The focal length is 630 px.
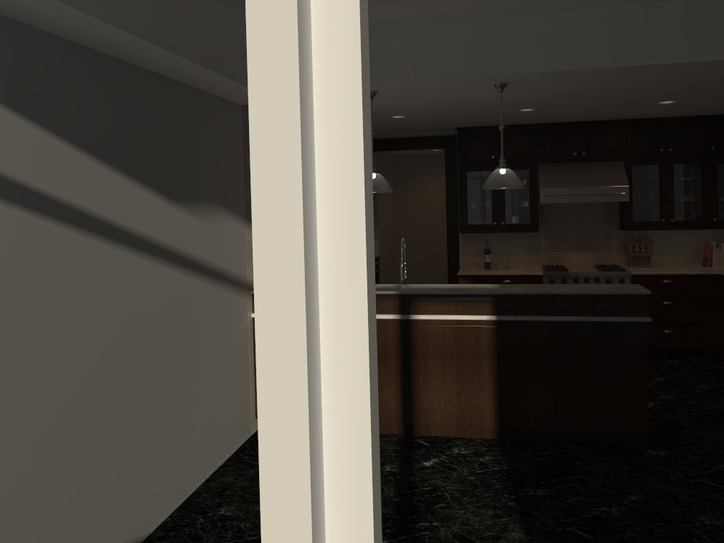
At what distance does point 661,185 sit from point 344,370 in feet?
23.3

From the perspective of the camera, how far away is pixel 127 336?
3252mm

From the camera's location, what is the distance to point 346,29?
771 mm

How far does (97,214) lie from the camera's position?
2.98 m

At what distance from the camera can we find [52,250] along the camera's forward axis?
268 centimetres

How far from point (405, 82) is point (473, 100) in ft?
3.67

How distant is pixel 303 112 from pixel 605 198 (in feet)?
22.0

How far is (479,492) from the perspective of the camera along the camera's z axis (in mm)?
3885

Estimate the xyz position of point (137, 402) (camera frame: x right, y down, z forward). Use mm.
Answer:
(-1162, 675, 3358)

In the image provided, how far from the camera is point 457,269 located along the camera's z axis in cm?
783

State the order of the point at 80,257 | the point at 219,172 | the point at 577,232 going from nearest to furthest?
the point at 80,257 < the point at 219,172 < the point at 577,232

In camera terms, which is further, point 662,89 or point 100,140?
point 662,89

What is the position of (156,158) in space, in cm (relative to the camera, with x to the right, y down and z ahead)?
(-114, -63, 348)

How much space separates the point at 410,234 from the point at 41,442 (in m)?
9.17

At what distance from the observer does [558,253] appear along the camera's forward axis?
7575mm

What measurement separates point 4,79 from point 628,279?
6.19 meters

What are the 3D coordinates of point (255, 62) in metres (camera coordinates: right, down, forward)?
(-0.13, -0.25, 0.73)

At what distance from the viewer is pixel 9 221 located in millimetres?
2439

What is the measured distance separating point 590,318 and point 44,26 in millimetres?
3665

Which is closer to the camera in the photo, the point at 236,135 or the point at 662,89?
the point at 236,135

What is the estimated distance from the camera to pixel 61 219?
273 centimetres

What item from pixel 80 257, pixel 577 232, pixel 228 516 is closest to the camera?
pixel 80 257
